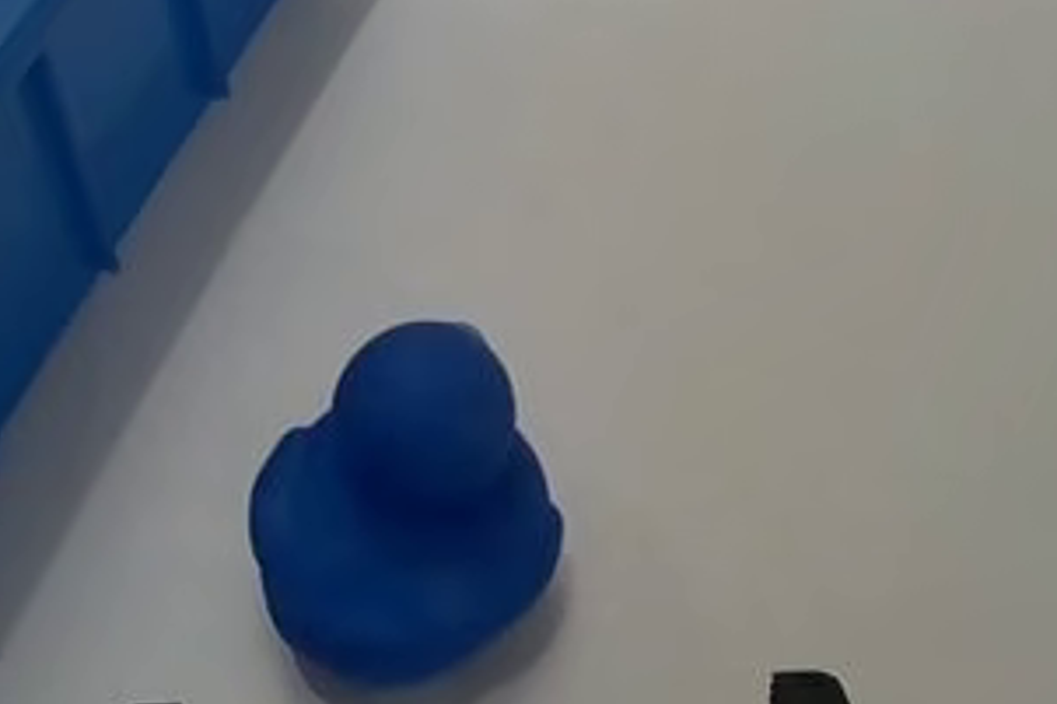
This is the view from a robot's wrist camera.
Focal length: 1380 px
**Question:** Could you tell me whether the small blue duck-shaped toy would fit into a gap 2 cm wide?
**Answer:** No

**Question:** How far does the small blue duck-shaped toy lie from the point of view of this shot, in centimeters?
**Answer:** Around 19.9 cm

